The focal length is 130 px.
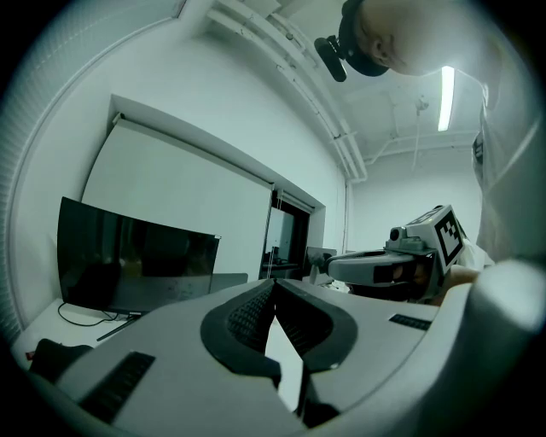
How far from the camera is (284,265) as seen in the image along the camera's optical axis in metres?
1.547

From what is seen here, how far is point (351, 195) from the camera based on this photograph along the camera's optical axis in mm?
2724

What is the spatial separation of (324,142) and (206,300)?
256.6 centimetres

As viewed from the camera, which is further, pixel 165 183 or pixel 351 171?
pixel 351 171

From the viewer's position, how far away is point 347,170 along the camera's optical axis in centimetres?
246.1

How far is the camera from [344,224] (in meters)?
2.556

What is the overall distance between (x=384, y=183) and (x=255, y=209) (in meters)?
3.013

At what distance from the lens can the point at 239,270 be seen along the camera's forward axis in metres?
0.981

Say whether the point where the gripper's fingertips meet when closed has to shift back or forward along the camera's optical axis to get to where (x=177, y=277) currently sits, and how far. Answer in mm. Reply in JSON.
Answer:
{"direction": "forward", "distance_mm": 308}

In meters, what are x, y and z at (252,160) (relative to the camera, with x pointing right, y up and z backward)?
(-0.165, 0.450, -0.929)

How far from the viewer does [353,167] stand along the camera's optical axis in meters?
2.319

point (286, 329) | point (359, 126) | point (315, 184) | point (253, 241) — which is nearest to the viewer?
point (286, 329)

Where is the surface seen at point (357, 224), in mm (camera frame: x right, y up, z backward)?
(1882, -141, -2618)

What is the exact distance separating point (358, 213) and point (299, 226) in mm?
1708

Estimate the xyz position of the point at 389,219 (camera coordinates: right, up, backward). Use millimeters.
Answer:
(2399, -23, -2148)

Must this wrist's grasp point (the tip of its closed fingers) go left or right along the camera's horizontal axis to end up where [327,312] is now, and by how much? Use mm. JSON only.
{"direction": "right", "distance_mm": 20}

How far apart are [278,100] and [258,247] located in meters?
1.638

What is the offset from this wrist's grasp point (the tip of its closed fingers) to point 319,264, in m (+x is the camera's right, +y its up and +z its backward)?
(0.423, -0.376, -1.030)

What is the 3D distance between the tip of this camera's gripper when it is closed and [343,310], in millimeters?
62

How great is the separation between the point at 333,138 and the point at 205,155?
1900 mm

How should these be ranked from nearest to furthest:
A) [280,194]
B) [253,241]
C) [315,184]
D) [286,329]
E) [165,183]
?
[286,329] < [165,183] < [253,241] < [280,194] < [315,184]

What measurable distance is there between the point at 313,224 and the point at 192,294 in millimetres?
1705

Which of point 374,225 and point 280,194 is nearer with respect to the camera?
point 280,194

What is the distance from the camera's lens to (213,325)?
0.148 feet

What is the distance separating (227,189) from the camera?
36.19 inches

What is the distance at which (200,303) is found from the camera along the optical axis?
2.40 inches

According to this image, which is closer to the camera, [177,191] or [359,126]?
[177,191]
